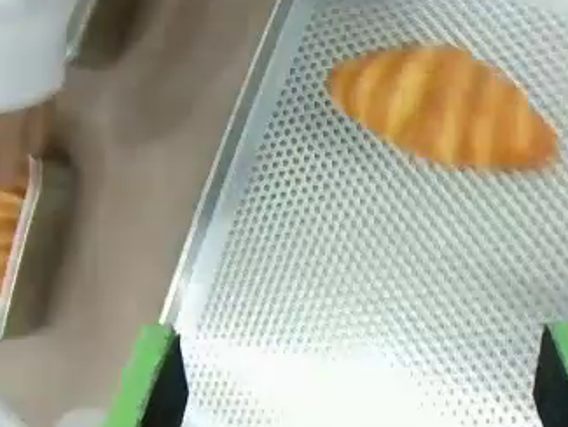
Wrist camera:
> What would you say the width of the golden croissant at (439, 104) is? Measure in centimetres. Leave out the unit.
6.6
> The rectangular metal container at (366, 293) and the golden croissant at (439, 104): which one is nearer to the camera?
golden croissant
